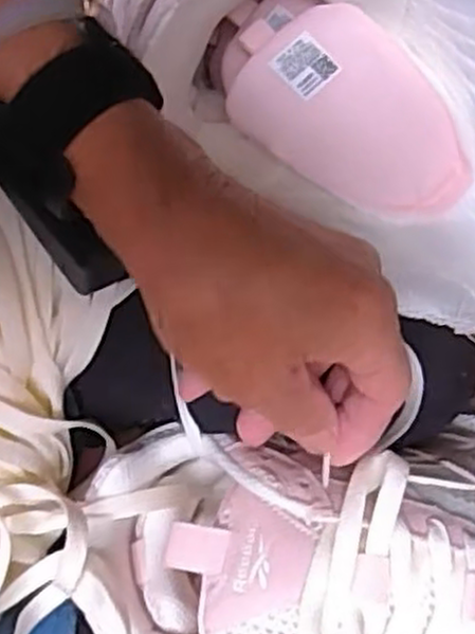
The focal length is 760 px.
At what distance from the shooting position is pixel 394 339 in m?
0.252

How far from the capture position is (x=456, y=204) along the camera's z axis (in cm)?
31.9

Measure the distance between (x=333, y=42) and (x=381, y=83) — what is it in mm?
30

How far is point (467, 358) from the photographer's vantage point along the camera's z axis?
1.101 ft

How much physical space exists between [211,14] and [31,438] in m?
0.192

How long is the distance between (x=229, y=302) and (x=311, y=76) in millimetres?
147

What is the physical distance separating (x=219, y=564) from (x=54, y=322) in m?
0.110

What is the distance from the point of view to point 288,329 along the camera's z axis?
0.242m

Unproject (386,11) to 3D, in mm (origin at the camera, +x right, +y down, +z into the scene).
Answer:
(68, -141, 327)

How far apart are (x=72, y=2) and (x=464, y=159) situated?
0.175 meters

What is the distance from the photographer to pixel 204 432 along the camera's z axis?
12.88 inches

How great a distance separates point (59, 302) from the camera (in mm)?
315

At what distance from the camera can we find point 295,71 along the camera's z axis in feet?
1.087

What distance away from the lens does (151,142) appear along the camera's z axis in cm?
23.4

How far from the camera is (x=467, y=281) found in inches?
11.47

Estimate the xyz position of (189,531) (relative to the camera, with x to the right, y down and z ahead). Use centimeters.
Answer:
(-1.5, 7.5, 30.3)

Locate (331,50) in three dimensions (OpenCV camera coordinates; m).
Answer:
(0.043, -0.123, 0.333)
